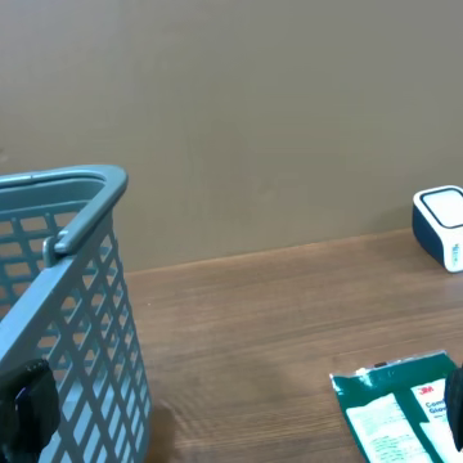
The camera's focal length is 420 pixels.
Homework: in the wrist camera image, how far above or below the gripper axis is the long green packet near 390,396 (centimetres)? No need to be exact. In gripper coordinates, the vertical delta from the gripper's pointing axis to the long green packet near 390,396 is 27 centimeters down.
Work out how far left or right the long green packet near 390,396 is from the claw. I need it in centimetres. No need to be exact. The left/right gap between the gripper fingers and the long green packet near 390,396 measures 14 centimeters right.
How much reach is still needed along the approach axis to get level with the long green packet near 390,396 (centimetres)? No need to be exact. Along the tool axis, the long green packet near 390,396 sits beyond the tool tip by 24 centimeters.
